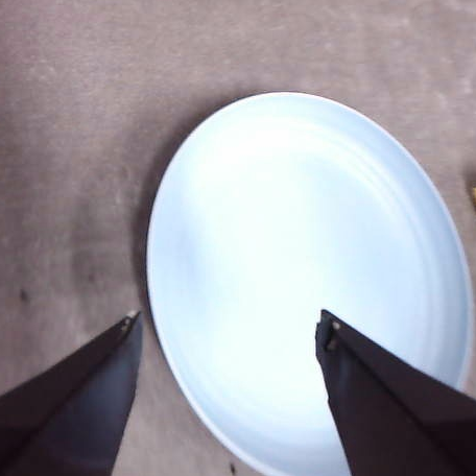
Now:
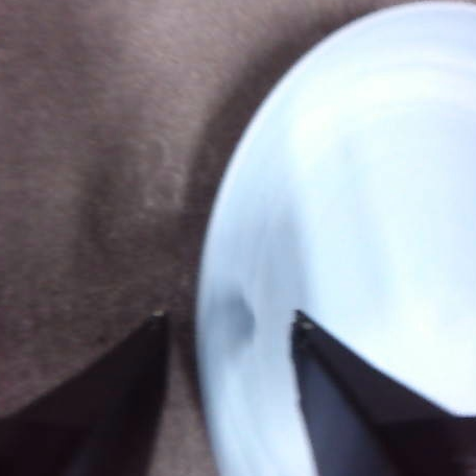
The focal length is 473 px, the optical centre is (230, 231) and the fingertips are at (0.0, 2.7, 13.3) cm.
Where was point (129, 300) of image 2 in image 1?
[107, 254]
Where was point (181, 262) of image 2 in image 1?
[138, 235]
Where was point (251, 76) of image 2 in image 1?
[179, 132]
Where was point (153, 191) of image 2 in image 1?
[122, 194]
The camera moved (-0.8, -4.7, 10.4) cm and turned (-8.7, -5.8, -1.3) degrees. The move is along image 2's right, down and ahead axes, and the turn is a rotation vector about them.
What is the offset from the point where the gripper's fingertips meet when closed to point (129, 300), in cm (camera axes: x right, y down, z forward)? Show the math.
Same point in image 1: (107, 254)
Lens distortion: small
Corrected for the turn = (107, 254) rotated by (8.7, 5.8, 1.3) degrees = (157, 180)
Shift in y = 180 − 300 = -120 px
Pixels from centre = 180 − 231 = -51 px
Depth = (focal length × move down − pixels from centre × move ahead) ÷ shift = (473 × (-4.7) − (-51) × 10.4) ÷ (-120) = (-2223.1 − (-530.4)) ÷ (-120) = -1692.7 ÷ (-120) = 14.1 cm
Right of the camera = (x − centre x) × depth ÷ focal length = (129 − 230) × 14.1 ÷ 473 = -3.0 cm
Down from the camera = (y − centre y) × depth ÷ focal length = (300 − 231) × 14.1 ÷ 473 = 2.1 cm
Offset = (right, down, depth) − fingertips = (-3.0, 2.1, 14.1) − (0.0, 2.7, 13.3) = (-3.0, -0.6, 0.8) cm
If I closed now, would that point be between the fingertips? maybe
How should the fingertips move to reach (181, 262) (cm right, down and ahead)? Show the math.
Same point in image 1: (138, 235)
Lens distortion: small
Corrected for the turn = (138, 235) rotated by (8.7, 5.8, 1.3) degrees = (187, 162)
Shift in y = 162 − 262 = -100 px
Pixels from centre = 162 − 231 = -69 px
Depth = (focal length × move down − pixels from centre × move ahead) ÷ shift = (473 × (-4.7) − (-69) × 10.4) ÷ (-100) = (-2223.1 − (-717.6)) ÷ (-100) = -1505.5 ÷ (-100) = 15.1 cm
Right of the camera = (x − centre x) × depth ÷ focal length = (181 − 230) × 15.1 ÷ 473 = -1.6 cm
Down from the camera = (y − centre y) × depth ÷ focal length = (262 − 231) × 15.1 ÷ 473 = 1.0 cm
Offset = (right, down, depth) − fingertips = (-1.6, 1.0, 15.1) − (0.0, 2.7, 13.3) = (-1.6, -1.7, 1.8) cm
If I closed now, would that point be between the fingertips? no
